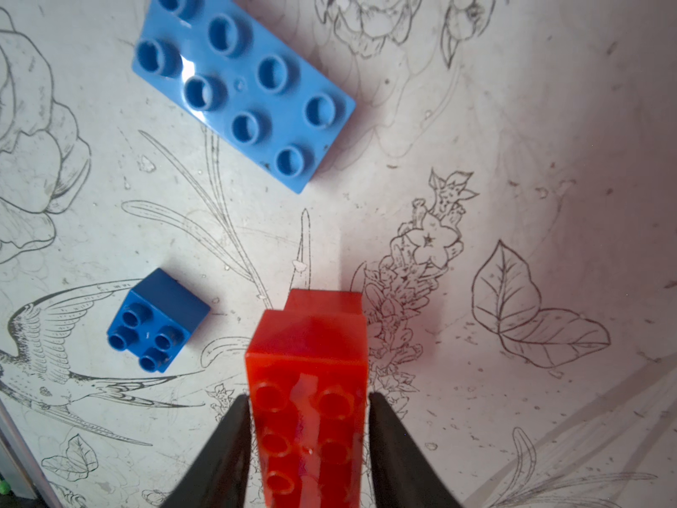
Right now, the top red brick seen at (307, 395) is 2.3 cm from the gripper tips.
